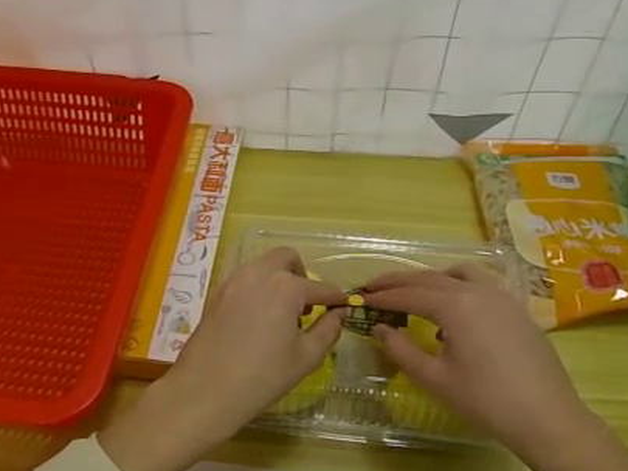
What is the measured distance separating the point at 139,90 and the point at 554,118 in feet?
1.270

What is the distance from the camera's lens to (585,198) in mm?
670

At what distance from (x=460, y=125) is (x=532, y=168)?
80 mm

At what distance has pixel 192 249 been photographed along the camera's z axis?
59.9 centimetres

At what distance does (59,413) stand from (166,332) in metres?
0.122

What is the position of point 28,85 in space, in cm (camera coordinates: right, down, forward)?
(-26.1, -15.1, 64.1)

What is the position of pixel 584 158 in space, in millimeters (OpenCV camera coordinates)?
(252, -81, 714)

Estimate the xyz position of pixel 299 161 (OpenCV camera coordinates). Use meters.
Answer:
(-0.015, -0.082, 0.735)

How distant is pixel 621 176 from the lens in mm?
704

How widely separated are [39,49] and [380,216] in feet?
1.147

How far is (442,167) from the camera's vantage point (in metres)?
0.734

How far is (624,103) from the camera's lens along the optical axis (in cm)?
69.0

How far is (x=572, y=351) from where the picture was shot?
1.993ft

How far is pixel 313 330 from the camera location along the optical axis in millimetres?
458

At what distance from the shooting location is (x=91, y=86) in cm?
64.1

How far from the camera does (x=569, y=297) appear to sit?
0.609 m
